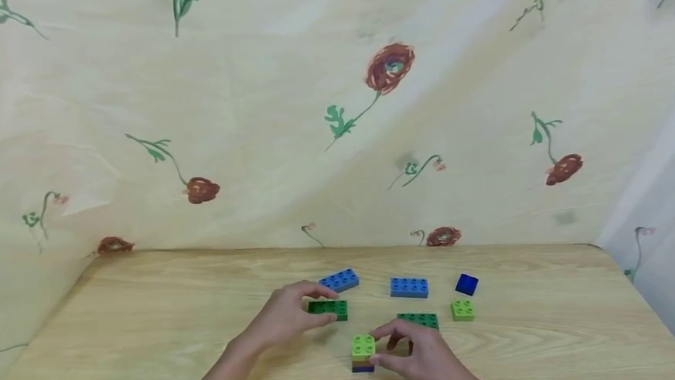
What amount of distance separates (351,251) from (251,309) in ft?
0.735

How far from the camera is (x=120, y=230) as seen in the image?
2.327 ft

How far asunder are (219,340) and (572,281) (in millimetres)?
602

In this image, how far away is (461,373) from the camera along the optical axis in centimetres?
41.4

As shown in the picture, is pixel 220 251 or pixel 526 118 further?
pixel 220 251

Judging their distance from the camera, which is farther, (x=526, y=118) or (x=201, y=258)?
(x=201, y=258)

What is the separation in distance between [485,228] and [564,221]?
14.8 cm

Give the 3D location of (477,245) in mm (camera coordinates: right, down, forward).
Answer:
(287, 126, 719)

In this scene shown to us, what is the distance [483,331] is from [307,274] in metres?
0.320

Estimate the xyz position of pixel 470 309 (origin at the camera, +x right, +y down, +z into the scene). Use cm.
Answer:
(21.4, 21.3, 55.7)

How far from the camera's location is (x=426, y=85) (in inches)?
20.10

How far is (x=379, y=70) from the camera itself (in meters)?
0.500

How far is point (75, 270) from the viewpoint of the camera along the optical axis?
0.680m

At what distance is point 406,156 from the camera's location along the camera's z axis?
0.589m

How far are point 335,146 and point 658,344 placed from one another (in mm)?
599

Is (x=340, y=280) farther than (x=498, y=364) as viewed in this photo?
Yes

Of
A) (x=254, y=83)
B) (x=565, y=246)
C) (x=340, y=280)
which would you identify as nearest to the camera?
(x=254, y=83)

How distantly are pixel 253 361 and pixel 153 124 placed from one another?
39.2 cm

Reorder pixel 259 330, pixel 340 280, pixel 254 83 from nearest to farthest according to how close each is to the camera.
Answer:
pixel 259 330, pixel 254 83, pixel 340 280

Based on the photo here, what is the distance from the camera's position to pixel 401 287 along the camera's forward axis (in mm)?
611

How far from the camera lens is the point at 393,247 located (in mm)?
732

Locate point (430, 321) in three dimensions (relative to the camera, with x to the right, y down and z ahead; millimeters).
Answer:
(146, 228, 544)

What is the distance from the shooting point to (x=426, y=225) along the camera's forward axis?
2.263 ft
